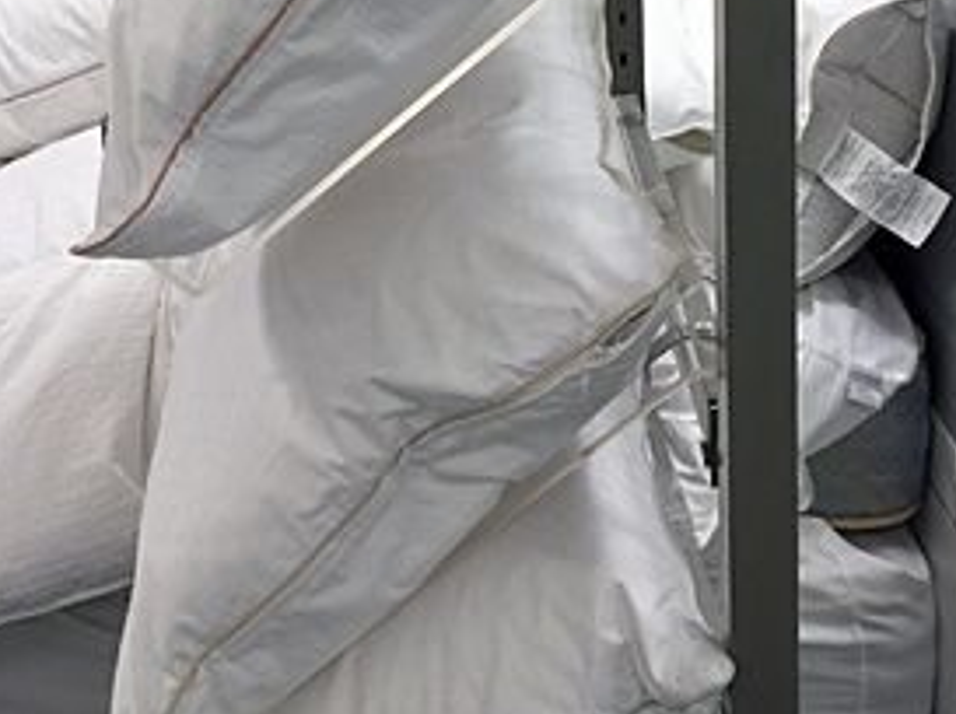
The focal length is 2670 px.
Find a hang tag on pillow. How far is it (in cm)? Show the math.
Location: (884, 187)
Edge pixels: (831, 148), (936, 225)
Apparent span = √((936 − 831)² + (225 − 148)²) = 130 px
Actual span ≈ 10.1 cm
Distance from the camera = focal length × actual span / apparent span = 2670 × 10.1 / 130 = 207.4 cm
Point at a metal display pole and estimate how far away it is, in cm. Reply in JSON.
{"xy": [765, 99], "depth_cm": 153.1}
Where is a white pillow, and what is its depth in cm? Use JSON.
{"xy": [386, 383], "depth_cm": 168.2}
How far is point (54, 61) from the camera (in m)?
3.035
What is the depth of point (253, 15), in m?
1.625
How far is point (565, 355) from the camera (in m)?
1.669
